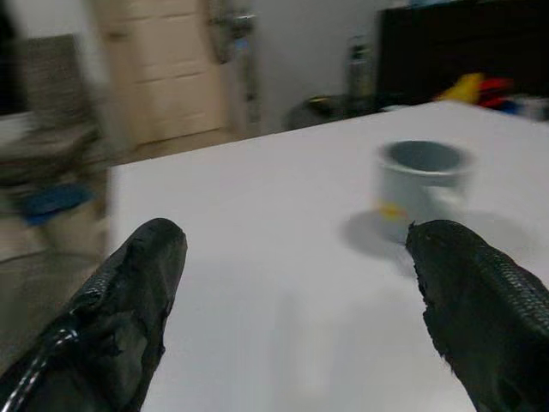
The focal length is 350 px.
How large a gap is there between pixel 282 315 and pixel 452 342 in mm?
194

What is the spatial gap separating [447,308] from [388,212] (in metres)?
0.235

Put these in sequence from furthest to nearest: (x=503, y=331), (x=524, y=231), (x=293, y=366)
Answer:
(x=524, y=231)
(x=293, y=366)
(x=503, y=331)

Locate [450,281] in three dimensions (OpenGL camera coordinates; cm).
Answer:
(4.1, -1.8, -8.0)

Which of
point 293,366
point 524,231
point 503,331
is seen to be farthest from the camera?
point 524,231

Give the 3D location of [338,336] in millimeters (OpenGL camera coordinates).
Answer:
(45, -94, -244)

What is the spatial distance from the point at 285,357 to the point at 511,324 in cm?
19.3

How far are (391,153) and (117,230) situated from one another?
28.7 cm

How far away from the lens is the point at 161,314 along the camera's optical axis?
80 millimetres

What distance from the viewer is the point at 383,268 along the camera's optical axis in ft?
0.983

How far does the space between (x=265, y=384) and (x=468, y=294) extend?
17.8cm

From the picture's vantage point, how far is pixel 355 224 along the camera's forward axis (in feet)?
1.167

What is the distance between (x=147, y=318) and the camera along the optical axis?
0.073 metres

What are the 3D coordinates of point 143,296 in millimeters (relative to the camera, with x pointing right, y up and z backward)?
(-27, -20, -72)

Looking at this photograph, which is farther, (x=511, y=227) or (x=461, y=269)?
(x=511, y=227)

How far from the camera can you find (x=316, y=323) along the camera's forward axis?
0.255 metres

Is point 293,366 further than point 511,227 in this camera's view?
No

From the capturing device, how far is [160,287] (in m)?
0.081

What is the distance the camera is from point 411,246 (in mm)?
104

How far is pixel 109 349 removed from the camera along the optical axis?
0.199 ft

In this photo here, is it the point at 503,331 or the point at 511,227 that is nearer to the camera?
the point at 503,331

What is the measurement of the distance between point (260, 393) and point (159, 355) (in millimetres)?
159

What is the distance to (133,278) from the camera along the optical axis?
0.230 ft
